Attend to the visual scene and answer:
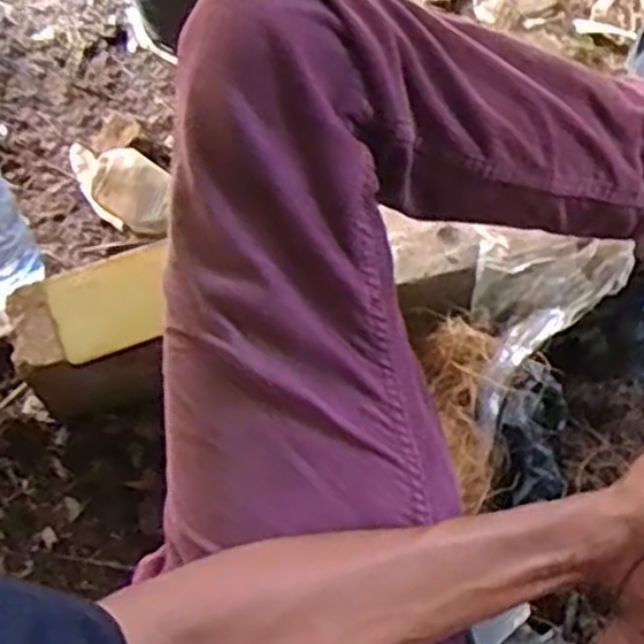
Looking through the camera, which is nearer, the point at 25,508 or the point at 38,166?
the point at 25,508

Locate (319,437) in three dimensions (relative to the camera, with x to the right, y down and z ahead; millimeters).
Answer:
(-2, 62, 461)

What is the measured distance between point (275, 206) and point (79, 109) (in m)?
0.631

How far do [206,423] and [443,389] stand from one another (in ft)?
0.946

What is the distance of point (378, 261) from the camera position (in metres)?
0.475

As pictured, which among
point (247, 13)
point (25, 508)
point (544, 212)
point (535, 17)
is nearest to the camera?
point (247, 13)

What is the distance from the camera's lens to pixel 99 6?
105.0cm

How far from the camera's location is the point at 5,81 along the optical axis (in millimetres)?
1017

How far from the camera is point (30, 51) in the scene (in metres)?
1.028

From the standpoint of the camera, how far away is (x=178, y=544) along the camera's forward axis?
48.8cm

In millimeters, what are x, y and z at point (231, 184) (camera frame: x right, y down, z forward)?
(-47, -71, 455)

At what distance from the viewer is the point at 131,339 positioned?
0.686 meters

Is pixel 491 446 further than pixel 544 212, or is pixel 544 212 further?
pixel 491 446

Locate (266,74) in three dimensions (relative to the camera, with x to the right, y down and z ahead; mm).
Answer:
(-28, -126, 448)

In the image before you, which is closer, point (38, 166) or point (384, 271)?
point (384, 271)

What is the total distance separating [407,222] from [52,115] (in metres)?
0.487

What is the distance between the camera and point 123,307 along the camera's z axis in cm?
69.2

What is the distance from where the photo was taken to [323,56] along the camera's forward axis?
46.1 cm

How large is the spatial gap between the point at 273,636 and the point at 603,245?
0.441 meters

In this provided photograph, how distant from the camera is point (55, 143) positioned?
3.251 feet

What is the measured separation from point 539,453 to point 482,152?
0.841 feet

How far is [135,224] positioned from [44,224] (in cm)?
11.2

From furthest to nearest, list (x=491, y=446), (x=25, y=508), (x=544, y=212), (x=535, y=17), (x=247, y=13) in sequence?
(x=535, y=17)
(x=25, y=508)
(x=491, y=446)
(x=544, y=212)
(x=247, y=13)
